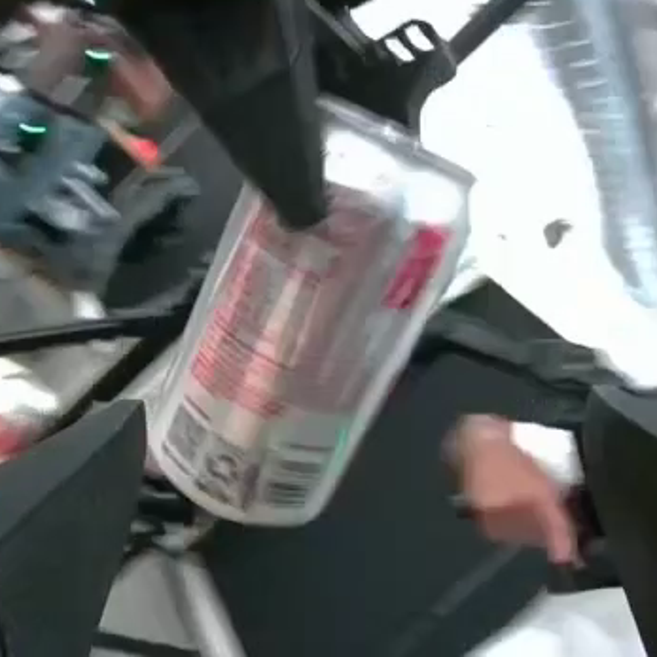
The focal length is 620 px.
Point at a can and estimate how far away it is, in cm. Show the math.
Position in the image: (319, 298)
Endpoints: (197, 503), (404, 133)
Apparent size = sqrt((404 - 197)^2 + (503 - 133)^2) = 424 px
Actual size ≈ 11.4 cm
Distance = focal length * actual size / apparent size = 620 * 11.4 / 424 = 16.7 cm
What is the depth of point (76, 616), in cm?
7.7
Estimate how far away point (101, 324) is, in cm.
66.6
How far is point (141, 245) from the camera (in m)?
2.974
